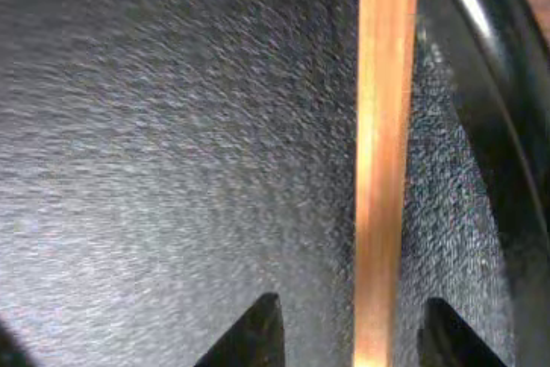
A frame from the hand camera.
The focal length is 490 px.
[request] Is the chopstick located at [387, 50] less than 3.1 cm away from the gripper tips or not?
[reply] no
